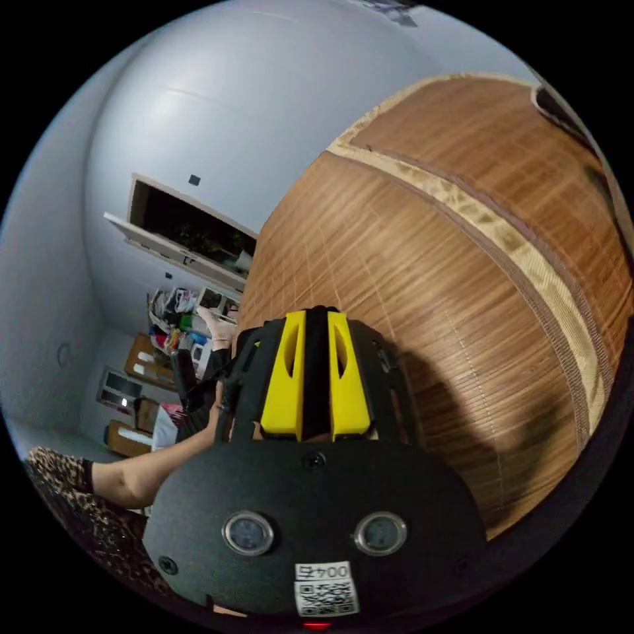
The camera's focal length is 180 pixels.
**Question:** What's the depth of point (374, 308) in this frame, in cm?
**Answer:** 24.2cm.

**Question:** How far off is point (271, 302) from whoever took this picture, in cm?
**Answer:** 55.6cm.

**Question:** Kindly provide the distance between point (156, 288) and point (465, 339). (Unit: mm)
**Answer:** 3753mm.

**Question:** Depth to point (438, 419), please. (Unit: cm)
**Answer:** 13.3cm.

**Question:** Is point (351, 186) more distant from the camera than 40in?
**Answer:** No.

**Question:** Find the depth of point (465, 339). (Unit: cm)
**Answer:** 13.9cm.

